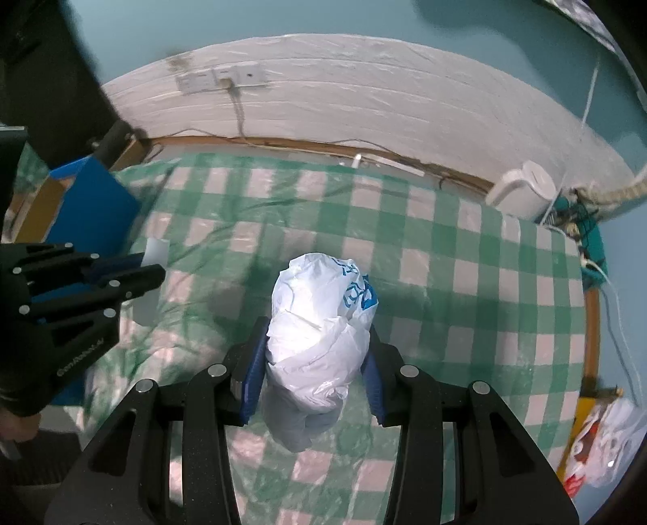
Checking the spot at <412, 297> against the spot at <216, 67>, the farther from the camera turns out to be the spot at <216, 67>.
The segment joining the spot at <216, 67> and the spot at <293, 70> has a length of 0.25m.
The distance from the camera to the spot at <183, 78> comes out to 0.58m.
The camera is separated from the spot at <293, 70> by 0.52m.
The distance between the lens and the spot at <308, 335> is 0.08m.
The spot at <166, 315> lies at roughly 0.22m from the camera.
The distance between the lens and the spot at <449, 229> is 0.23m.
